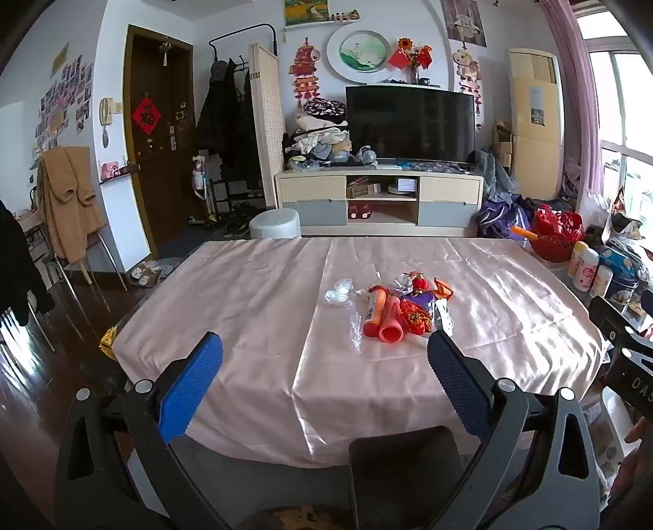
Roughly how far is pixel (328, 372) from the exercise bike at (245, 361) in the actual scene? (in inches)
Not found.
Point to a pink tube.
(391, 324)
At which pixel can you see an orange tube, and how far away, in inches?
(374, 312), 15.4 inches
